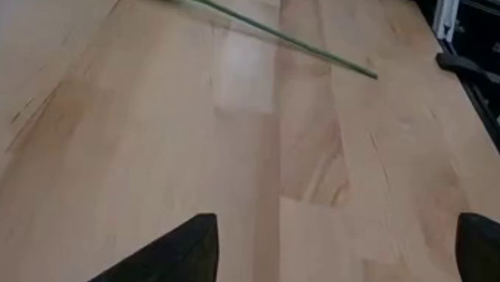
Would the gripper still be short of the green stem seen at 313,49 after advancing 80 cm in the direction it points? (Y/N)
N
